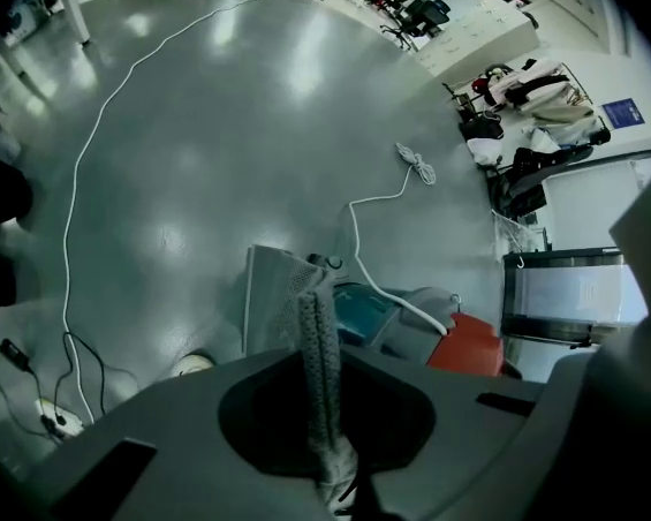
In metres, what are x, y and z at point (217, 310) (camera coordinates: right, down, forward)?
(-0.265, 0.123, 0.379)

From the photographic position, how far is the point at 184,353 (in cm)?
33.2

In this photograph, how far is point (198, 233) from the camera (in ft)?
1.205

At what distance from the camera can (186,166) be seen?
0.351 meters

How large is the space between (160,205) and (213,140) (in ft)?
0.755

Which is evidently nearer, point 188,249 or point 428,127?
point 188,249

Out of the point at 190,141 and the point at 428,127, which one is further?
the point at 428,127

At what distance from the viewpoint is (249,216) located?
42.5 centimetres

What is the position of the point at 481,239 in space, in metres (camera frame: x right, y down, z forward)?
(1.294, -0.179, 1.191)

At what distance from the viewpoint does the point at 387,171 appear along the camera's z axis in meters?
0.671

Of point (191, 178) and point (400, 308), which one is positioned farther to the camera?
point (191, 178)

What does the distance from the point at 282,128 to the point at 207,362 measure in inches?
27.27

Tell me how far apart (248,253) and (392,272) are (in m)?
0.504

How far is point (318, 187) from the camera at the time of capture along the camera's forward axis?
52.0cm

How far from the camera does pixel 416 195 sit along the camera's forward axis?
75.2cm

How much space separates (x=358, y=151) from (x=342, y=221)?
30.8cm

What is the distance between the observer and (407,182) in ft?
2.384
